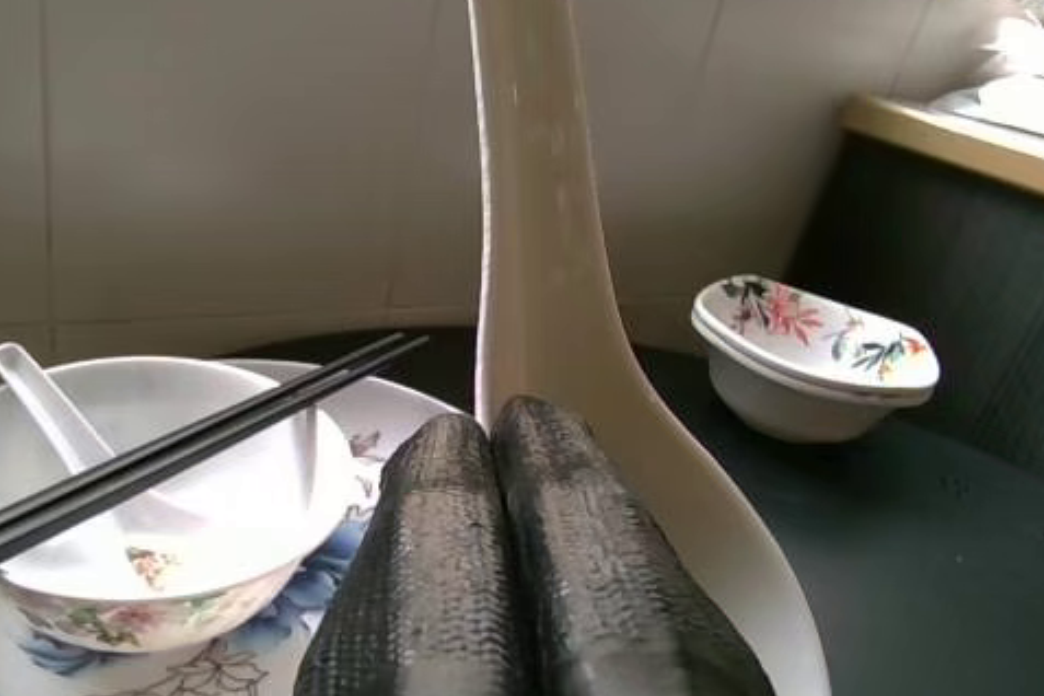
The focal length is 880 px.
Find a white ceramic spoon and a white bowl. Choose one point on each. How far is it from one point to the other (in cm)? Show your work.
White ceramic spoon: at (554, 344), depth ≈ 12.2 cm
White bowl: at (808, 342), depth ≈ 52.5 cm
Offset in the image plane ≈ 21.9 cm
Depth offset = 52.5 - 12.2 = 40.3 cm
Total distance = sqrt(offset in the image plane^2 + depth offset^2) = sqrt(21.9^2 + 40.3^2) = 45.9 cm
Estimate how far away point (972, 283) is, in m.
0.569
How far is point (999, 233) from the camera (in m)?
0.553
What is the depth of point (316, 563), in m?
0.327
